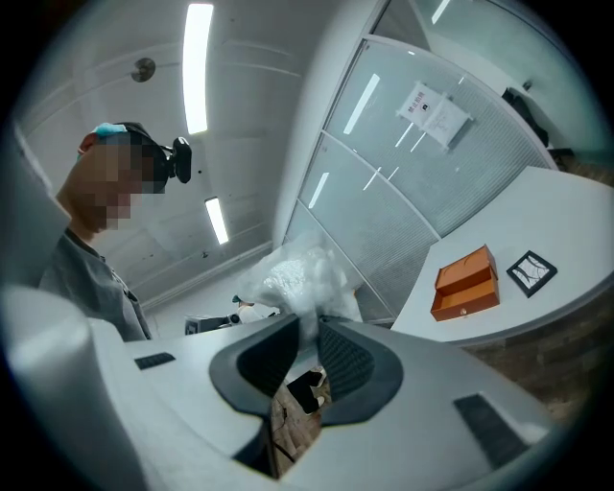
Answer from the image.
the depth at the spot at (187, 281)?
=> 2.81 m
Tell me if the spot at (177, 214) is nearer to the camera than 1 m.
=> no
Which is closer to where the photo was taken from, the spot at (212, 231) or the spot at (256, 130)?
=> the spot at (256, 130)
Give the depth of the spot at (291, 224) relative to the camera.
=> 2.73 m
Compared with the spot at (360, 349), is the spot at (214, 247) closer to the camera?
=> no
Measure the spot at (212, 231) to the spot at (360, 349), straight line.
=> 3.85 m
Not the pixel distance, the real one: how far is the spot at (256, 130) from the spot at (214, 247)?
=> 2.75 m
